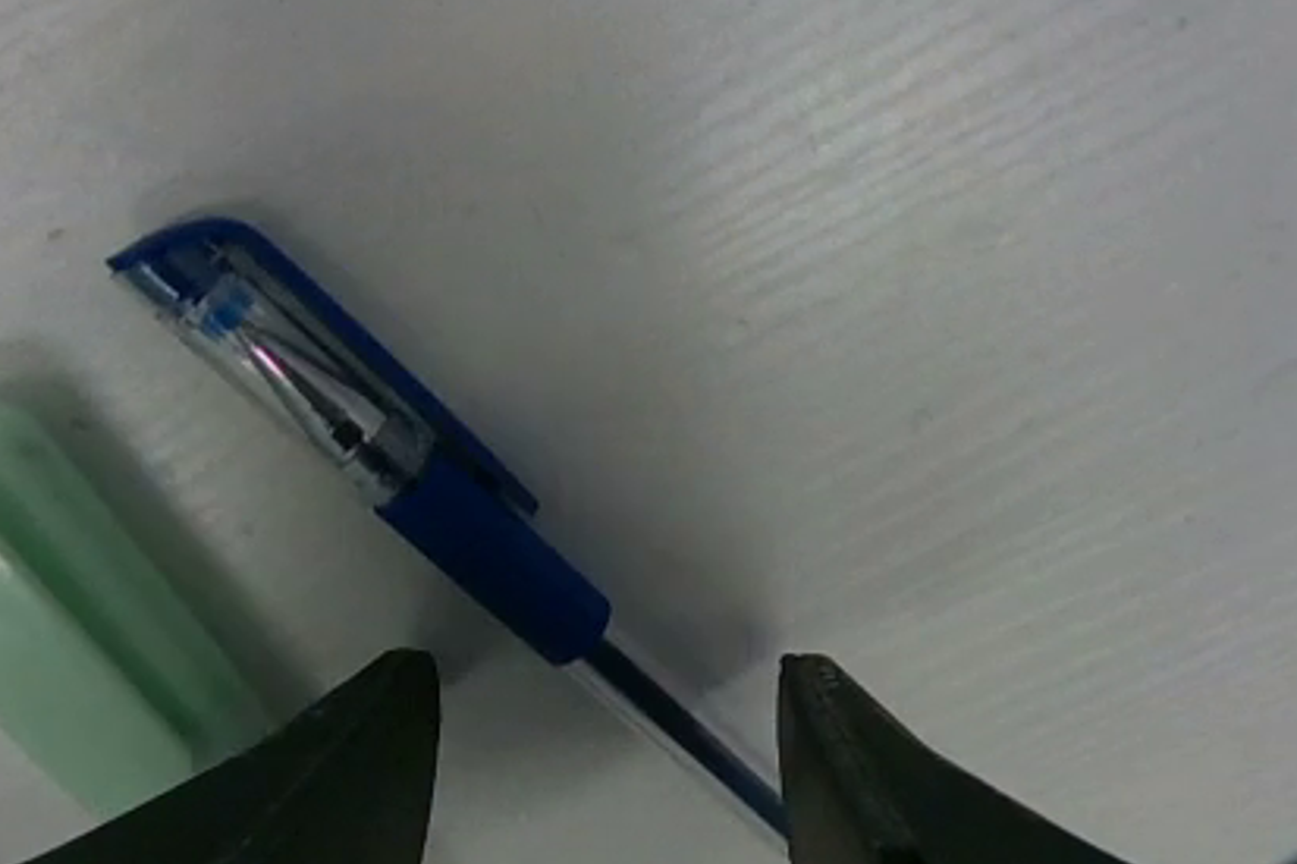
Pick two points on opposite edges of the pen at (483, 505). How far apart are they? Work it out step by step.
Actual span ≈ 1.3 cm
Edges: (434, 561), (511, 474)
Span in the image = √((511 − 434)² + (561 − 474)²) = 116 px
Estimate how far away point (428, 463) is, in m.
0.13
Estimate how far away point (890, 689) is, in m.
0.17
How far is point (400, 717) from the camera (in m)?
0.13
